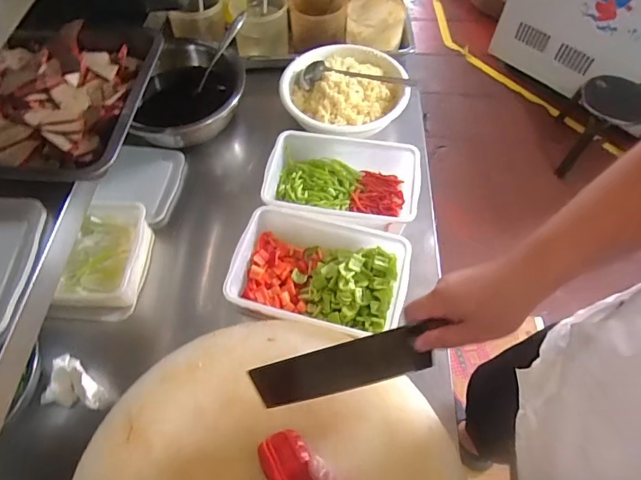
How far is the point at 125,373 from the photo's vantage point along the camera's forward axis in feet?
2.145

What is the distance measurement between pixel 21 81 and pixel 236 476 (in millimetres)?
571

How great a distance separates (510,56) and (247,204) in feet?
5.868

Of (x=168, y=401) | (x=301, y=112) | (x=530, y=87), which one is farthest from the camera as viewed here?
(x=530, y=87)

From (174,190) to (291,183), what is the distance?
0.233 meters

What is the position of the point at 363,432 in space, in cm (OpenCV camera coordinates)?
(5.3, 24.3, 53.8)

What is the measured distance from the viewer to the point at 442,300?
45.2cm

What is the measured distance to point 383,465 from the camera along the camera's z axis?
0.511m

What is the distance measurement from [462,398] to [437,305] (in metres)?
1.079

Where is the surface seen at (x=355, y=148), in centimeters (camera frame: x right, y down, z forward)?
(6.4, -17.3, 80.2)

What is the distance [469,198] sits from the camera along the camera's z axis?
6.618 feet

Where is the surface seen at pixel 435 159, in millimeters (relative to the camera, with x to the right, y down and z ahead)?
(535, -377, 2004)

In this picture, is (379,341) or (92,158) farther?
(92,158)

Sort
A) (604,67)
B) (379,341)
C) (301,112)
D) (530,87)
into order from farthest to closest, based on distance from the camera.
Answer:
(530,87) > (604,67) > (301,112) > (379,341)

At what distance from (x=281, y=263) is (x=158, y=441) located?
0.303 meters

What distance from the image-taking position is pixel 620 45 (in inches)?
68.91

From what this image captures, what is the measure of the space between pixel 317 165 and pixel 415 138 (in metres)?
0.226

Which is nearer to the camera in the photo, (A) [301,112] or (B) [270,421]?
(B) [270,421]

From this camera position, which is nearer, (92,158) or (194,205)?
(92,158)

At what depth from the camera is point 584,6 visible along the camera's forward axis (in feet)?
5.803

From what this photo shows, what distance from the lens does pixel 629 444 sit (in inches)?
11.06

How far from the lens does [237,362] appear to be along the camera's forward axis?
57.2 centimetres

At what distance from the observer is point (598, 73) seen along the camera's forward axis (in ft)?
6.123
